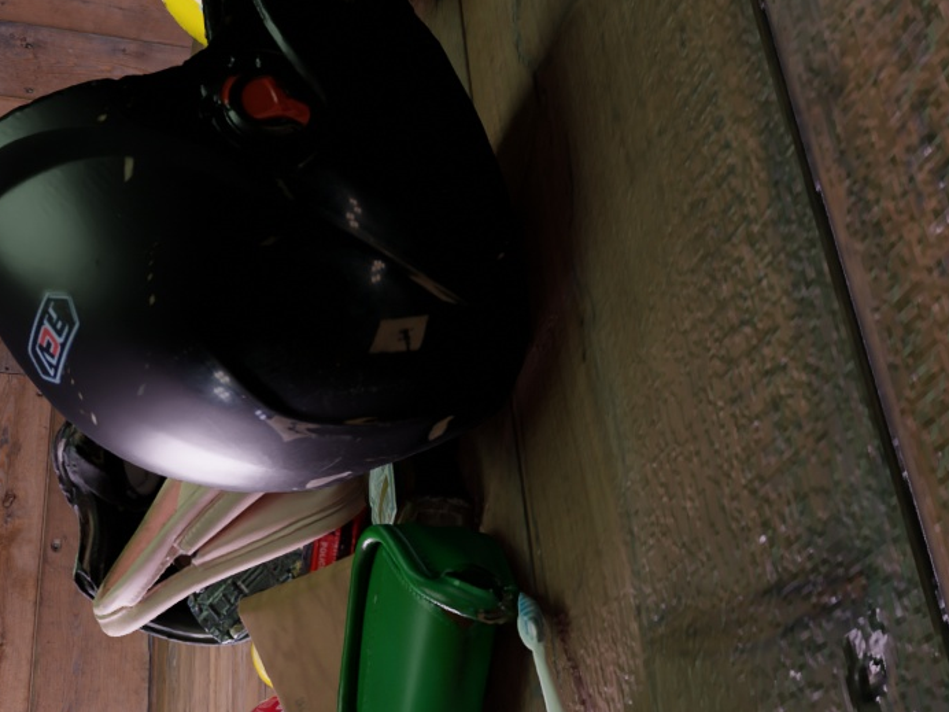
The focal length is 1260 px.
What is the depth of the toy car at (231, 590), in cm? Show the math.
Opposite edges: (187, 605), (310, 547)
Real span ≈ 10.4 cm
Span in pixels = sqrt((310 - 187)^2 + (605 - 547)^2) = 136 px
Depth = focal length * real span / span in pixels = 1260 * 10.4 / 136 = 96.4 cm
